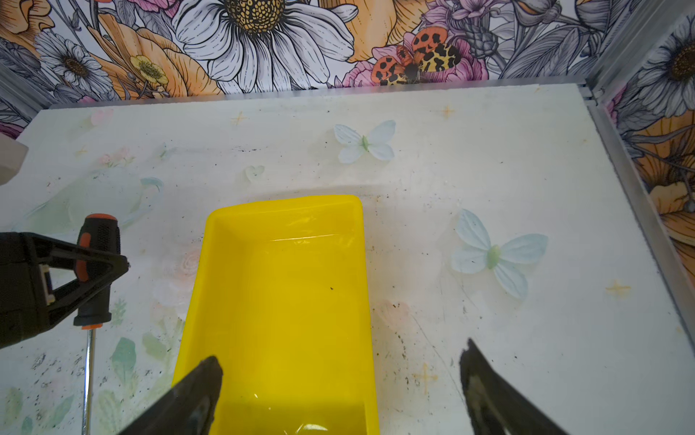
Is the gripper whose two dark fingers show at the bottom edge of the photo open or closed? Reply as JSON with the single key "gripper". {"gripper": "open"}
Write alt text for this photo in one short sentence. A robot gripper holds a screwdriver beside an empty yellow bin on a table decorated with butterflies.
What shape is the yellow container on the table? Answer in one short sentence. The yellow container is rectangular with rounded corners.
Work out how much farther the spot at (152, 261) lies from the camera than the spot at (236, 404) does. About 0.089 meters further away.
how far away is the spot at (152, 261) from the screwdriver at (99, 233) It comes to 0.139 meters.
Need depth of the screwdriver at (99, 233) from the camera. The depth is 0.228 meters.
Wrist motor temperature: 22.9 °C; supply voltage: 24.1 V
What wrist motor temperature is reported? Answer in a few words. 22.9 °C
